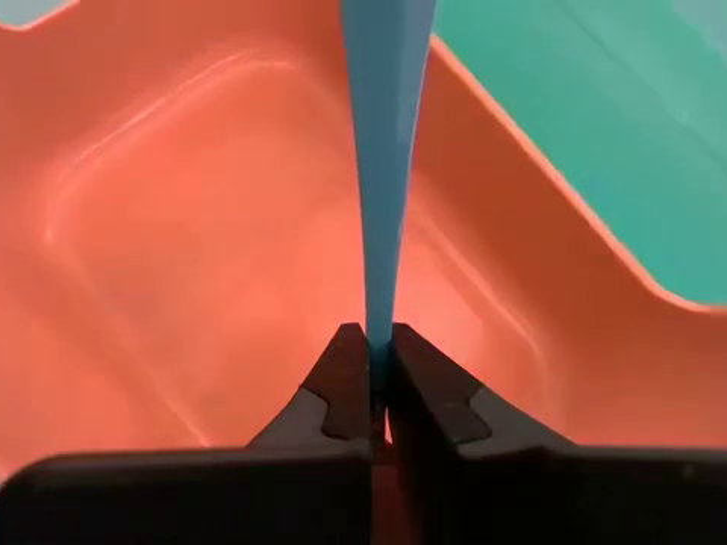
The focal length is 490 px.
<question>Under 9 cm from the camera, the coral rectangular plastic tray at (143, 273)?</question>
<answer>no</answer>
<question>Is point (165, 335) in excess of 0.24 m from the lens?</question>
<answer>no</answer>
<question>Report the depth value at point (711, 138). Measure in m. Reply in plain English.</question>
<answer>The camera sees point (711, 138) at a depth of 0.218 m.</answer>
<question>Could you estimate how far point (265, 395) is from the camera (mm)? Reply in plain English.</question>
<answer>In camera coordinates, point (265, 395) has a depth of 156 mm.</answer>
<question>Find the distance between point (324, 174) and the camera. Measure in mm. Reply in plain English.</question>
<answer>In this image, the depth of point (324, 174) is roughly 173 mm.</answer>
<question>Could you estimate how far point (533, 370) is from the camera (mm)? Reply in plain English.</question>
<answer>Point (533, 370) sits 173 mm from the camera.</answer>
